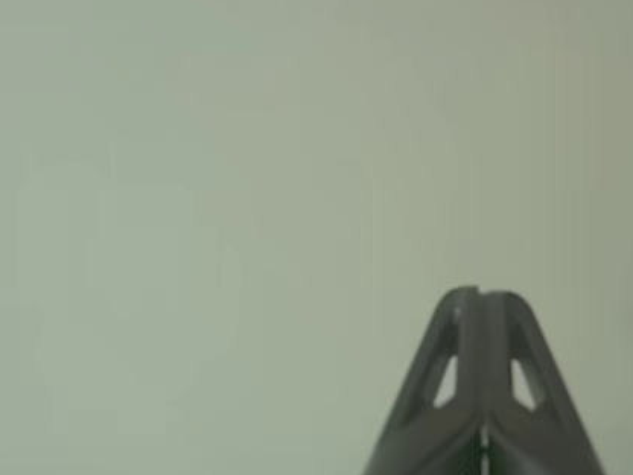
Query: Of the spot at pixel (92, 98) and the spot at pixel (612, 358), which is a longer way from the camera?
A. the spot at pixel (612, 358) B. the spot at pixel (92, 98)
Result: A
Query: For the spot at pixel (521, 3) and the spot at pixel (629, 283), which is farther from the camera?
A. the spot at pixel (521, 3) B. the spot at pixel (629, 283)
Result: B
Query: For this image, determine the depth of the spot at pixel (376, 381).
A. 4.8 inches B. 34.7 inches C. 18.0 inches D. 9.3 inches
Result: B
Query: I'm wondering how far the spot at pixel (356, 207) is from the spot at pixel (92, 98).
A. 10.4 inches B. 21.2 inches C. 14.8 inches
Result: A
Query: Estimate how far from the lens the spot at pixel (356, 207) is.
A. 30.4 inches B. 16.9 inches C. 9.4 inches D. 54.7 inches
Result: A
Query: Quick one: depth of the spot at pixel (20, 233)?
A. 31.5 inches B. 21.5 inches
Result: A
